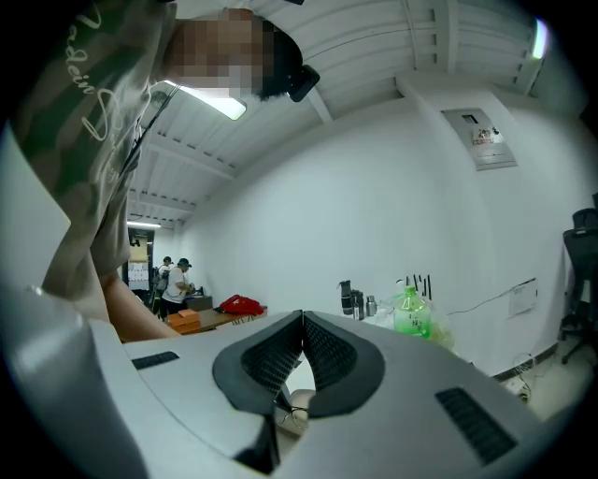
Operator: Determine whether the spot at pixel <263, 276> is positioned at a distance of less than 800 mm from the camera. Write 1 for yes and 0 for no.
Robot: 0
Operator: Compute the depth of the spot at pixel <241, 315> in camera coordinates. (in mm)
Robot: 1347
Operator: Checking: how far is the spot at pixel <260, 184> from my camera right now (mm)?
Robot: 1769
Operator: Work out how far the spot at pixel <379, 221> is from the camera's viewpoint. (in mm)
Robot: 1041
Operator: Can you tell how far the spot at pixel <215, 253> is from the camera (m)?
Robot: 2.168
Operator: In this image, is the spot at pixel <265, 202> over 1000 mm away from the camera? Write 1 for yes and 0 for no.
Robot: 1
